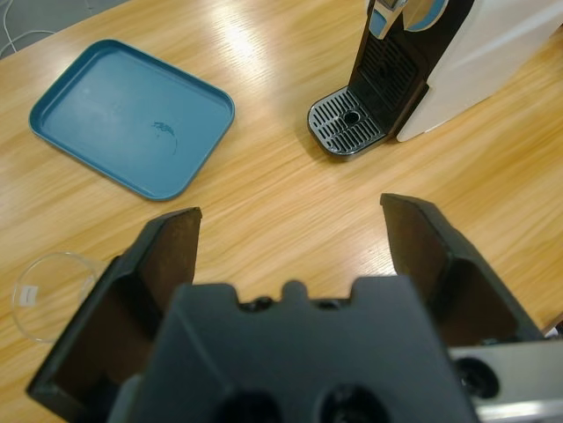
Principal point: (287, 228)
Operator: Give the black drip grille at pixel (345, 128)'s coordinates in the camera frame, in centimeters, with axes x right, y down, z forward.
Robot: [7.0, -12.2, 31.9]
